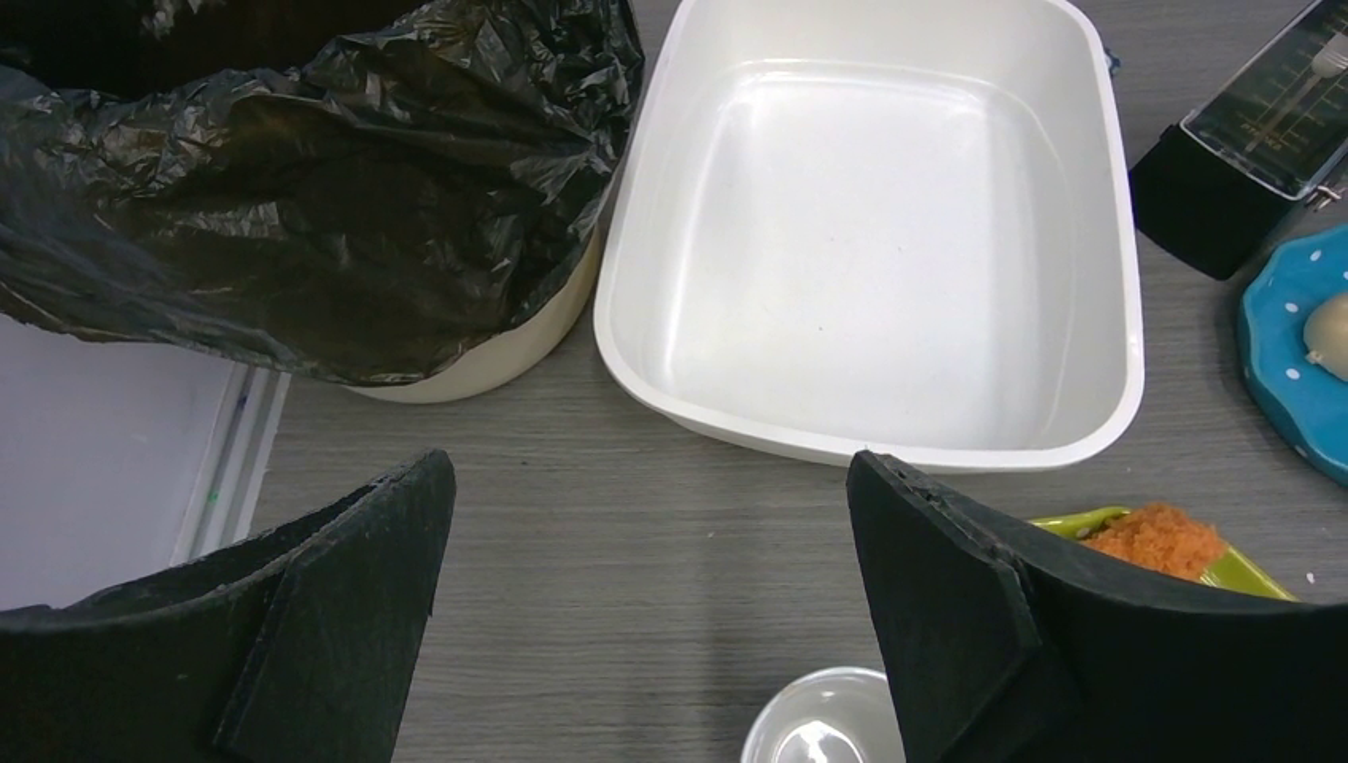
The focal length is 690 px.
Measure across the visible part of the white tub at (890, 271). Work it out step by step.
Real size ≈ 27.9 cm
Opposite edges: (609, 236), (1134, 236)
Size in pixels = 1134 - 609 = 525 px
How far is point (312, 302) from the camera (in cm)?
25.5
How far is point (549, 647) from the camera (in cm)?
36.0
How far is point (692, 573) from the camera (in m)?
0.373
